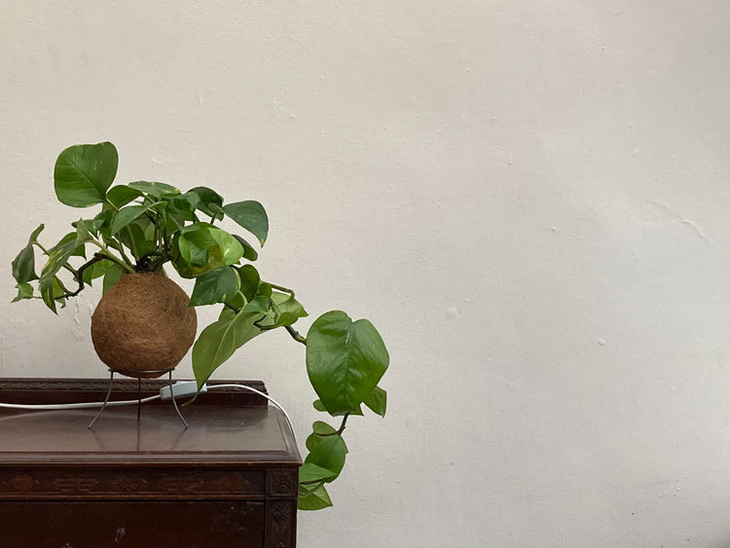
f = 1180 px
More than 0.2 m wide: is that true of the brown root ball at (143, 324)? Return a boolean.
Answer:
false
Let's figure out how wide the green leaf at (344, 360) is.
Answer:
I'd say 0.11 m.
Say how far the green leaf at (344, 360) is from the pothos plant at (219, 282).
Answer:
roughly 0.20 m
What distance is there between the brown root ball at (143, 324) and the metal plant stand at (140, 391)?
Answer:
About 0.14 m, straight-line.
